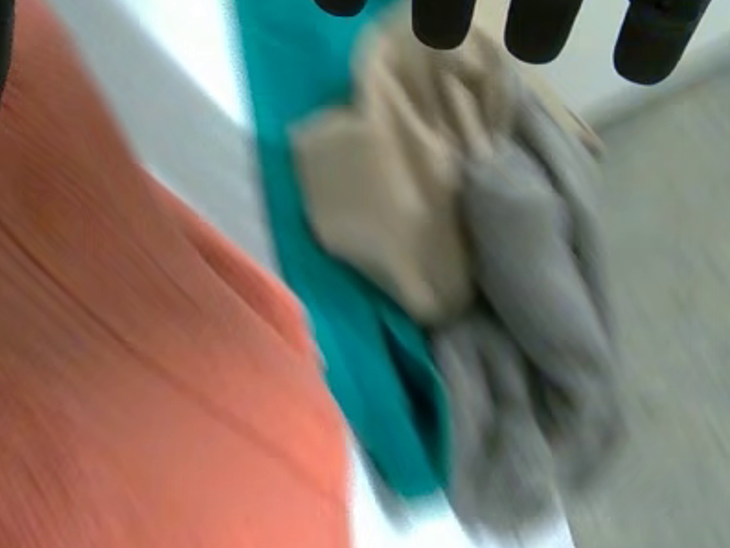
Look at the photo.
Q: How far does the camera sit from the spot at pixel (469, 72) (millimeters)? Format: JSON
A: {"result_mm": 413}
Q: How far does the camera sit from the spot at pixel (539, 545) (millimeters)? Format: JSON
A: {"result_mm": 531}
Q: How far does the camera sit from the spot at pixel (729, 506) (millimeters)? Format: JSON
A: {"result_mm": 600}
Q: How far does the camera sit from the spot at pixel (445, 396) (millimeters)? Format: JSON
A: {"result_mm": 407}
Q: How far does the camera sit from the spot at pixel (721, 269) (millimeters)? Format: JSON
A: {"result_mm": 712}
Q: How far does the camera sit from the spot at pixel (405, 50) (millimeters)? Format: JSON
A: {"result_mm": 432}
